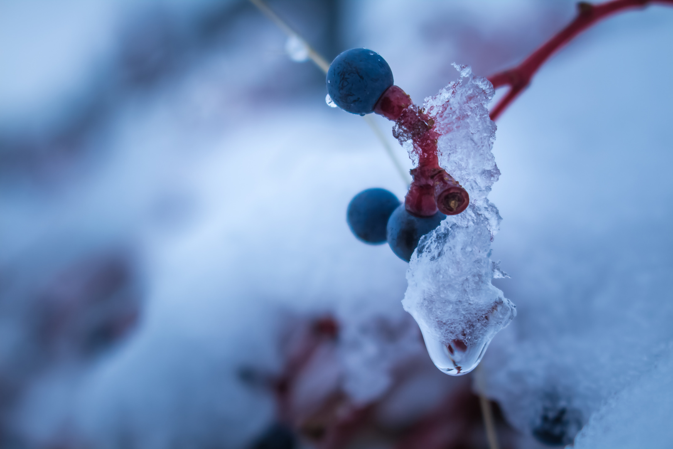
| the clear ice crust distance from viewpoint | 2 inches. |
